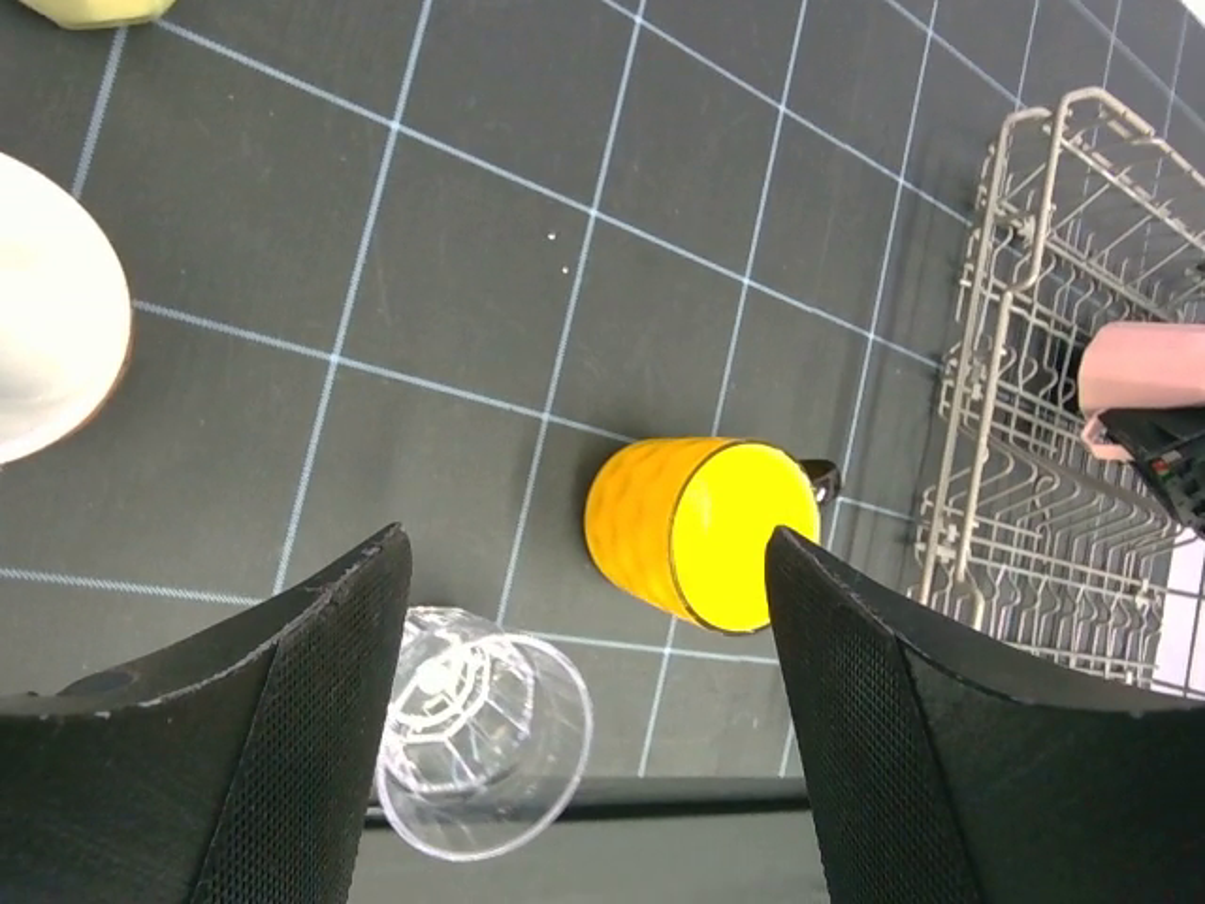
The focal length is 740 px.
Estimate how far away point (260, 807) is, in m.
0.082
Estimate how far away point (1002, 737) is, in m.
0.064
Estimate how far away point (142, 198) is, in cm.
28.2
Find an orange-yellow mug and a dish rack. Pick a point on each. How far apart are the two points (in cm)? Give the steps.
Orange-yellow mug: pixel (674, 490), depth ≈ 31.1 cm
Dish rack: pixel (1044, 541), depth ≈ 57.6 cm
Gap in the image plane ≈ 32.0 cm
Depth gap = 57.6 - 31.1 = 26.5 cm
Total distance = sqrt(gap in the image plane^2 + depth gap^2) = sqrt(32.0^2 + 26.5^2) = 41.5 cm
